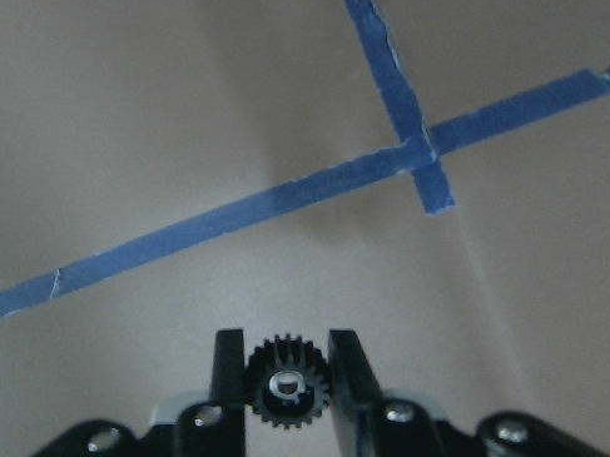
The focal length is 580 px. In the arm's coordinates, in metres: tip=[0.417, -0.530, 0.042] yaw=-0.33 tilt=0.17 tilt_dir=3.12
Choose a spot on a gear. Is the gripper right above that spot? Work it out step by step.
Gear: pixel (286, 381)
Going straight down, the gripper lands at: (285, 366)
Error right in the picture ≈ 0.001 m
Error up in the picture ≈ 0.003 m
Picture right, in the arm's axes = (cos(yaw), sin(yaw)) = (cos(-0.33), sin(-0.33)) = (0.946, -0.324)
Picture up, in the arm's axes = (-sin(yaw), cos(yaw)) = (0.324, 0.946)
Move = error right × picture right + error up × picture up = 0.001 × (0.946, -0.324) + 0.003 × (0.324, 0.946) = (0.002, 0.003) m
New position = tip + move = (0.417, -0.530) + (0.002, 0.003) = (0.419, -0.527) m
Distance to move = √(0.002² + 0.003²) = 0.004 m
Lined up (within 0.02 m)? 0.004 < 0.02, so yes
